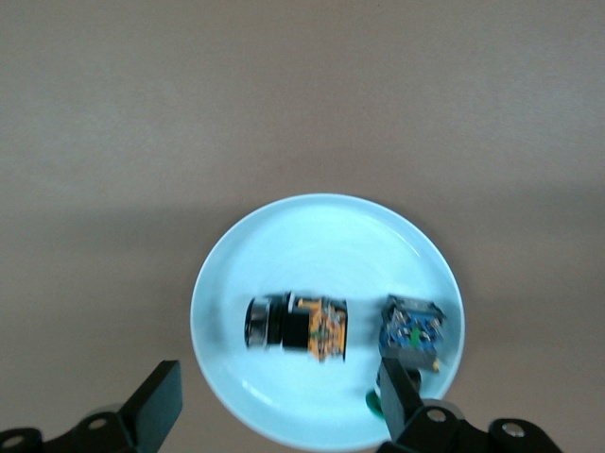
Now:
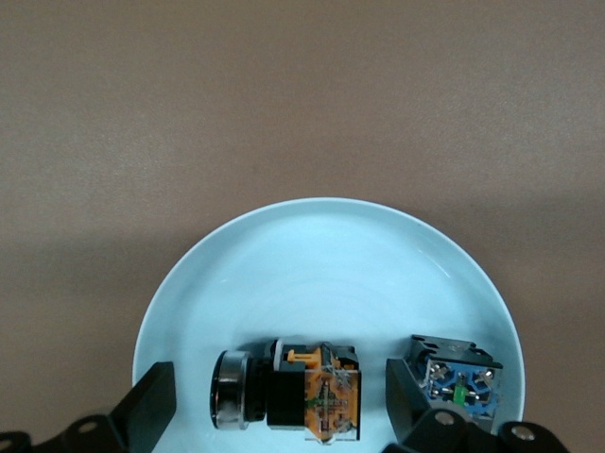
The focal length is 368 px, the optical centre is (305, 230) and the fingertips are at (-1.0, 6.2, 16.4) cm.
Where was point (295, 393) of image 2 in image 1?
[302, 328]
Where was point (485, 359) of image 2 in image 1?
[435, 312]
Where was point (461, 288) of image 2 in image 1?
[425, 262]
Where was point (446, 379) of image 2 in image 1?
[407, 323]
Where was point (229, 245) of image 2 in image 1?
[258, 225]
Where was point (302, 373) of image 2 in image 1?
[307, 314]
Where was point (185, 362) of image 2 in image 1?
[226, 306]
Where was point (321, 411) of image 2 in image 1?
[319, 340]
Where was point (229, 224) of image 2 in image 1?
[259, 210]
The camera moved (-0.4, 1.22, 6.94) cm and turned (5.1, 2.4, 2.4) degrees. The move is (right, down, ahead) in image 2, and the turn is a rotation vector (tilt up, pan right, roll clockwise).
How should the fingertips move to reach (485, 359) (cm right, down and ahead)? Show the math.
Same point in image 1: (435, 312)
Lens distortion: small
Without the rotation = (435, 312) rotated by (-5.1, -2.4, -2.4) degrees = (425, 340)
Shift in x = 425 − 485 = -60 px
Pixels from centre = 425 − 305 = 120 px
Depth = (focal length × move right − pixels from centre × move ahead) ÷ shift = (368 × (-0.4) − 120 × 6.94) ÷ (-60) = (-147.2 − 832.8) ÷ (-60) = -980 ÷ (-60) = 16.3 cm
Right of the camera ≈ 8.1 cm
Down from the camera ≈ 5.8 cm
Offset = (right, down, depth) − fingertips = (8.1, 5.8, 16.3) − (-1.0, 6.2, 16.4) = (9.1, -0.4, -0.1) cm
If I closed now, would that point be between the fingertips? no
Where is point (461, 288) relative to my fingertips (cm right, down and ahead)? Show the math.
Same point in image 1: (425, 262)
Lens distortion: small
Without the rotation = (425, 262) rotated by (-5.1, -2.4, -2.4) degrees = (411, 290)
Shift in x = 411 − 461 = -50 px
Pixels from centre = 411 − 305 = 106 px
Depth = (focal length × move right − pixels from centre × move ahead) ÷ shift = (368 × (-0.4) − 106 × 6.94) ÷ (-50) = (-147.2 − 735.64) ÷ (-50) = -882.84 ÷ (-50) = 17.7 cm
Right of the camera = (x − centre x) × depth ÷ focal length = (461 − 305) × 17.7 ÷ 368 = 7.5 cm
Down from the camera = (y − centre y) × depth ÷ focal length = (288 − 230) × 17.7 ÷ 368 = 2.8 cm
Offset = (right, down, depth) − fingertips = (7.5, 2.8, 17.7) − (-1.0, 6.2, 16.4) = (8.5, -3.4, 1.3) cm
If I closed now, would that point be between the fingertips? no
